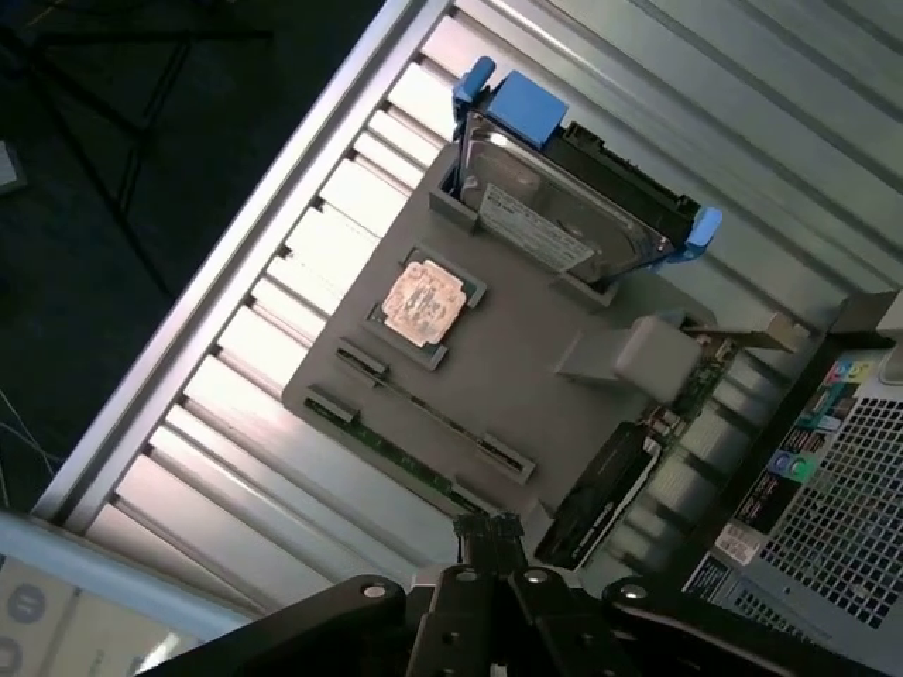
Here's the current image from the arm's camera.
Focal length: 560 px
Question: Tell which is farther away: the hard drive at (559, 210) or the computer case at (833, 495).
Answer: the computer case

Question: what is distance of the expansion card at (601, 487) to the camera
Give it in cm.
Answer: 30.1 cm

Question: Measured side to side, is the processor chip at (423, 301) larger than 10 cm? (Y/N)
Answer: N

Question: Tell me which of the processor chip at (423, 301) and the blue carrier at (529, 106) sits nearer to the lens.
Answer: the blue carrier

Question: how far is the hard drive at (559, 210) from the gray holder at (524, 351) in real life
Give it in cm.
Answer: 13.3 cm

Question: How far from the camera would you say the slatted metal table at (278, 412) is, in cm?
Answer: 37.1 cm

